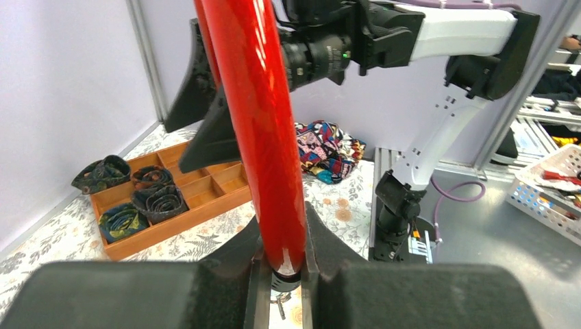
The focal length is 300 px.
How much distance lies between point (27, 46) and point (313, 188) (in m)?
0.683

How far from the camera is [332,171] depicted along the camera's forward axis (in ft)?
2.592

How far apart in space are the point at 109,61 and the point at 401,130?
84.2 centimetres

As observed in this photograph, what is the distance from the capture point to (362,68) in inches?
12.41

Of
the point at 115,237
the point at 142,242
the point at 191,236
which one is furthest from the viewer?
the point at 191,236

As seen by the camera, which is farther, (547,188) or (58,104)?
(547,188)

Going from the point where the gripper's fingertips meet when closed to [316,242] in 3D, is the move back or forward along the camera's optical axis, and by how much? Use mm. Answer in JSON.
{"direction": "back", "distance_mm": 60}

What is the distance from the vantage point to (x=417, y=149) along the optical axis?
0.537m

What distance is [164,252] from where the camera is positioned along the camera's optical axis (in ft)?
1.974

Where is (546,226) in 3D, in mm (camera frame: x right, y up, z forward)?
(603, -139, 690)

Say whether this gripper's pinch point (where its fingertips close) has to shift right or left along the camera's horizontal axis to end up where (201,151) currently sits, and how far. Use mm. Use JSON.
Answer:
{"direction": "left", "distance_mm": 80}

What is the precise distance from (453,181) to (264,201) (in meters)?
0.868

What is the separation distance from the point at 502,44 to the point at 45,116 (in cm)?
87.2

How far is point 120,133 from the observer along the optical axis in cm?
86.8

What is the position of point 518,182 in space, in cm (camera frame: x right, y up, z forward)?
(55.7, -3.7, 71.5)

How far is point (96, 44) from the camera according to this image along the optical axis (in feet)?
2.411

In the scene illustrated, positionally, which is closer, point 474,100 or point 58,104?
point 474,100

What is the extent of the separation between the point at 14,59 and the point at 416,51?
727 millimetres

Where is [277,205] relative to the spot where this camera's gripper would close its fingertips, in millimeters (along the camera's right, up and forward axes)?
(-1, 10, -79)

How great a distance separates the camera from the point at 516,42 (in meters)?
0.394

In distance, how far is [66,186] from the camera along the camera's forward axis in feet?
2.344

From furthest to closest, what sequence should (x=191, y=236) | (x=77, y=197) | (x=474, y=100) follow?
1. (x=77, y=197)
2. (x=191, y=236)
3. (x=474, y=100)

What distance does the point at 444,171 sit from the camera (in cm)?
84.3

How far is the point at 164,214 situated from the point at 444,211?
0.648m

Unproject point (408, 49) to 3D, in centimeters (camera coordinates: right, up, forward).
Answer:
(12.7, 12.9, 31.8)

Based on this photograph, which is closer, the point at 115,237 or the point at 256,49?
the point at 256,49

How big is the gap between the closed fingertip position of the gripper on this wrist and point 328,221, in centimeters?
55.1
